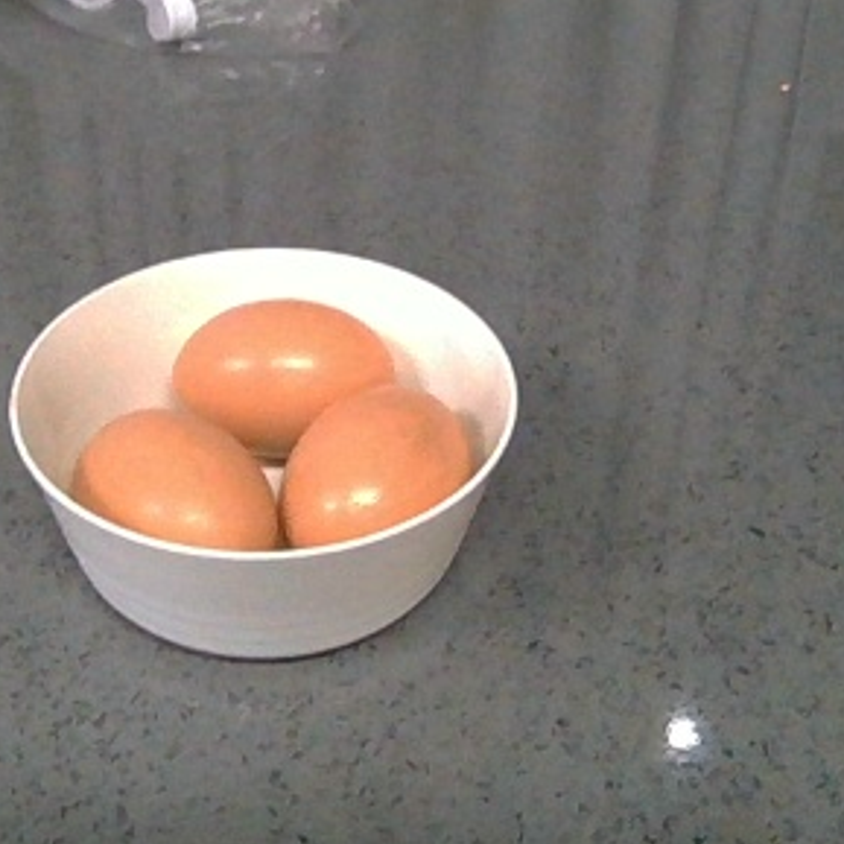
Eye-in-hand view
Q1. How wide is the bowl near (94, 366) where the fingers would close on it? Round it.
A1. Around 4 in, I'd say.

